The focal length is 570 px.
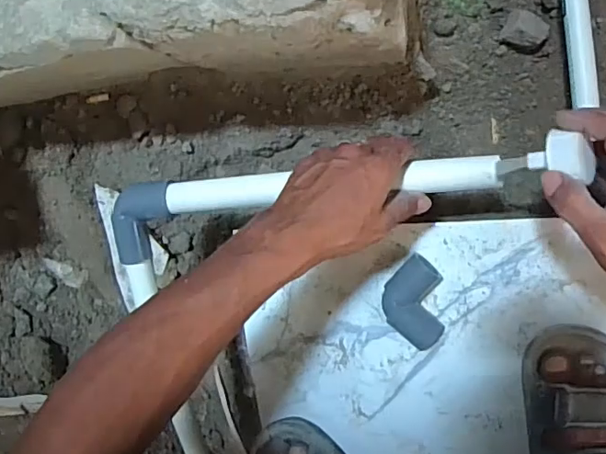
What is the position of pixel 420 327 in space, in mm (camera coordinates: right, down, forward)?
(107, 94, 511)

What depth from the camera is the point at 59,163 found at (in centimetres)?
65.4

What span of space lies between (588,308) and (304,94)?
35.1 centimetres

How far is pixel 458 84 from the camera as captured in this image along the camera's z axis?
56.1 cm

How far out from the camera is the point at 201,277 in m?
0.354

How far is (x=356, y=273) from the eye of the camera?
0.540m

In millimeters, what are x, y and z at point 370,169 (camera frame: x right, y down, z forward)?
(46, -40, 389)

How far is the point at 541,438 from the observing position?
474mm

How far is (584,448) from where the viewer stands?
446 millimetres

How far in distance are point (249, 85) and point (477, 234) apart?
274mm

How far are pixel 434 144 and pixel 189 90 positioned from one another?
0.274 meters

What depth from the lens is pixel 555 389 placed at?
46.2 cm

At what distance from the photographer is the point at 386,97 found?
53.6 centimetres

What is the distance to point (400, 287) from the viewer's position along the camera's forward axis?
50.7cm

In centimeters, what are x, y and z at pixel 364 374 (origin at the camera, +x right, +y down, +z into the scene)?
(5.7, 14.8, 55.6)
